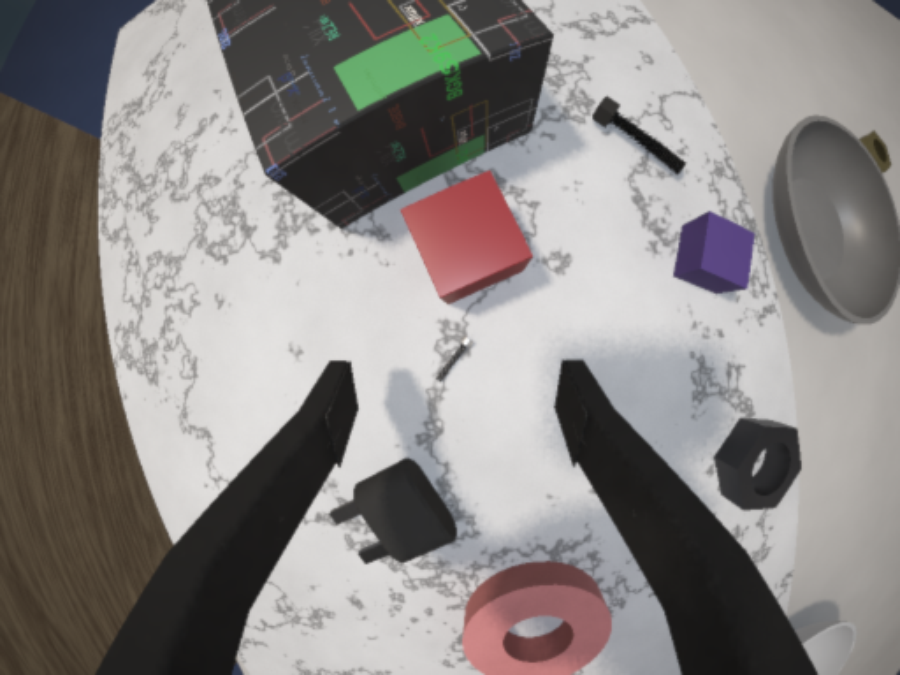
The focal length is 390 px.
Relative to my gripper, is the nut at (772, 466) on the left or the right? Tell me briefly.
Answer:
The nut at (772, 466)? right.
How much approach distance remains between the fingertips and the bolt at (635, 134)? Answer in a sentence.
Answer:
It's 6.1 cm.
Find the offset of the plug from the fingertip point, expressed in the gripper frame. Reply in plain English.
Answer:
To get to the plug: 2.1 cm to the left, 5.1 cm down and 1.4 cm back.
